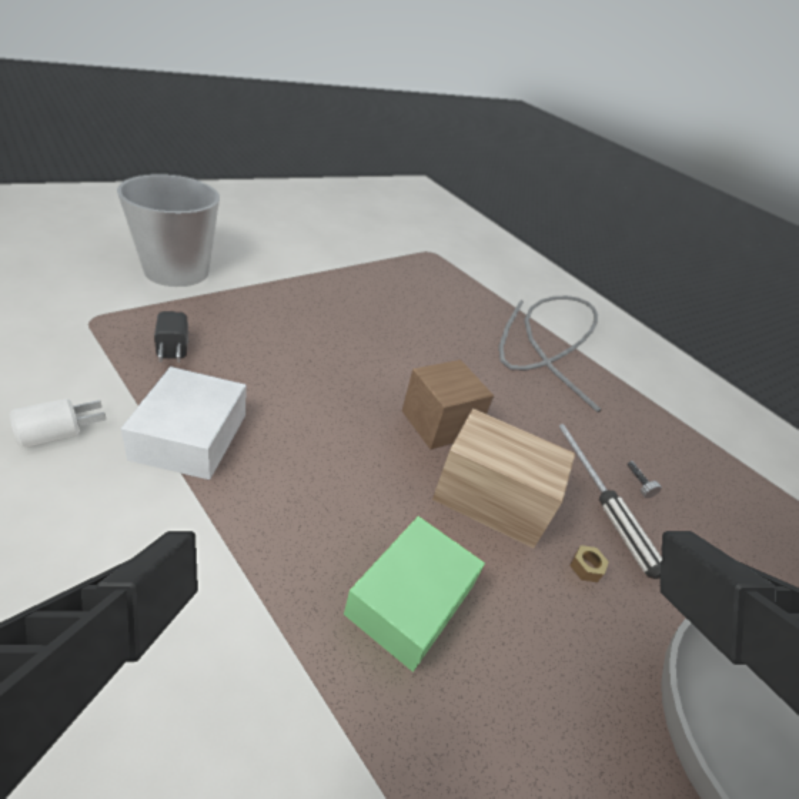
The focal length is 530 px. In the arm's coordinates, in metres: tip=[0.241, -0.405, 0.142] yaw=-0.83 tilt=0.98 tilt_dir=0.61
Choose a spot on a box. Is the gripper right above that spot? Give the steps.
Box: pixel (186, 423)
Going straight down, the gripper lands at: (338, 782)
Error right in the image ≈ -0.117 m
Error up in the image ≈ 0.174 m
Image right, in the arm's axes = (cos(yaw), sin(yaw)) = (cos(-0.83), sin(-0.83)) = (0.675, -0.738)
Image up, in the arm's axes = (-sin(yaw), cos(yaw)) = (0.738, 0.675)
Move = error right × image right + error up × image up = -0.117 × (0.675, -0.738) + 0.174 × (0.738, 0.675) = (0.049, 0.204) m
Target = tip + move = (0.241, -0.405) + (0.049, 0.204) = (0.290, -0.201) m
Length of the move = √(0.049² + 0.204²) = 0.210 m
Lined up (within 0.02 m)? 0.210 ≥ 0.02, so no
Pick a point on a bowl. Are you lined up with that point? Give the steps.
Bowl: pixel (726, 724)
Going straight down, the gripper lands at: (338, 782)
Error right in the image ≈ 0.201 m
Error up in the image ≈ 0.038 m
Image right, in the arm's axes = (cos(yaw), sin(yaw)) = (cos(-0.83), sin(-0.83)) = (0.675, -0.738)
Image up, in the arm's axes = (-sin(yaw), cos(yaw)) = (0.738, 0.675)
Move = error right × image right + error up × image up = 0.201 × (0.675, -0.738) + 0.038 × (0.738, 0.675) = (0.164, -0.123) m
Target = tip + move = (0.241, -0.405) + (0.164, -0.123) = (0.405, -0.528) m
Length of the move = √(0.164² + (-0.123)²) = 0.205 m
Lined up (within 0.02 m)? 0.205 ≥ 0.02, so no
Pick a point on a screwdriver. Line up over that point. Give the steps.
Screwdriver: pixel (622, 520)
Going straight down, the gripper lands at: (338, 782)
Error right in the image ≈ 0.178 m
Error up in the image ≈ 0.159 m
Image right, in the arm's axes = (cos(yaw), sin(yaw)) = (cos(-0.83), sin(-0.83)) = (0.675, -0.738)
Image up, in the arm's axes = (-sin(yaw), cos(yaw)) = (0.738, 0.675)
Move = error right × image right + error up × image up = 0.178 × (0.675, -0.738) + 0.159 × (0.738, 0.675) = (0.237, -0.024) m
Target = tip + move = (0.241, -0.405) + (0.237, -0.024) = (0.478, -0.429) m
Length of the move = √(0.237² + (-0.024)²) = 0.238 m
Lined up to begin with (within 0.02 m)? 0.238 ≥ 0.02, so no
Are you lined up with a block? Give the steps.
Block: pixel (413, 591)
Going straight down, the gripper lands at: (338, 782)
Error right in the image ≈ 0.028 m
Error up in the image ≈ 0.079 m
Image right, in the arm's axes = (cos(yaw), sin(yaw)) = (cos(-0.83), sin(-0.83)) = (0.675, -0.738)
Image up, in the arm's axes = (-sin(yaw), cos(yaw)) = (0.738, 0.675)
Move = error right × image right + error up × image up = 0.028 × (0.675, -0.738) + 0.079 × (0.738, 0.675) = (0.077, 0.033) m
Target = tip + move = (0.241, -0.405) + (0.077, 0.033) = (0.318, -0.372) m
Length of the move = √(0.077² + 0.033²) = 0.084 m
Lined up (within 0.02 m)? 0.084 ≥ 0.02, so no
